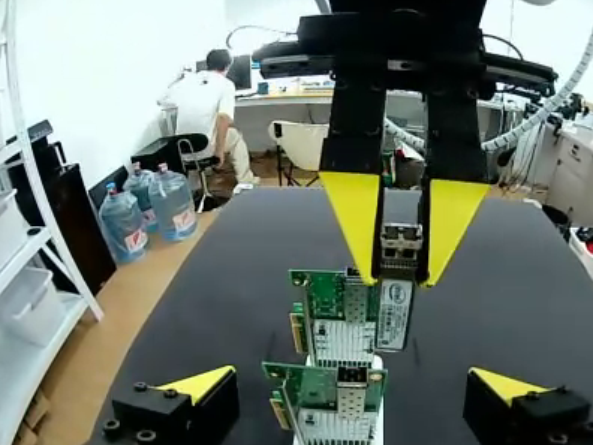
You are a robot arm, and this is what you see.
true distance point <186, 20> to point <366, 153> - 11.0 ft
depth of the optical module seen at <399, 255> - 0.3 ft
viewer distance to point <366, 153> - 0.3 ft
